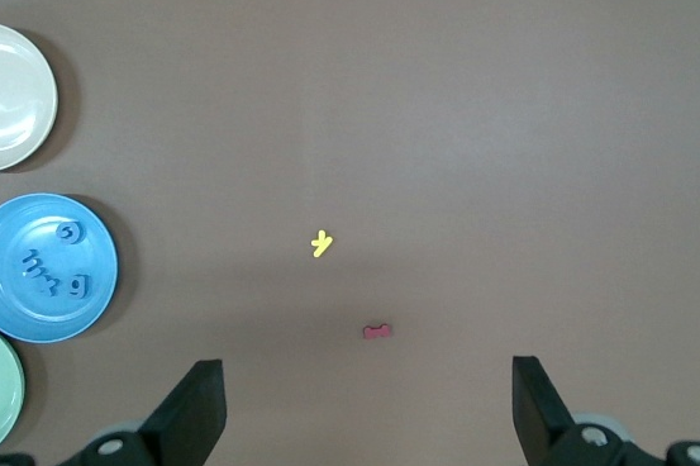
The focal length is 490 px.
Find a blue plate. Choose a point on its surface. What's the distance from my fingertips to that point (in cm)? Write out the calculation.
Where the fingertips would meet: pixel (368, 366), depth ≈ 16.4 cm
Blue plate: pixel (56, 267), depth ≈ 66.0 cm
Ahead = object depth − fingertip depth = 66.0 − 16.4 = 49.6 cm
Right of the fingertips ≈ -45.7 cm
Down from the fingertips ≈ 4.9 cm
Distance = √(ahead² + right² + down²) = √(49.6² + (-45.7)² + 4.9²) = 67.6 cm
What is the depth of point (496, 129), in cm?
66.1
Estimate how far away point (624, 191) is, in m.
0.660
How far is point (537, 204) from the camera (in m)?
0.661
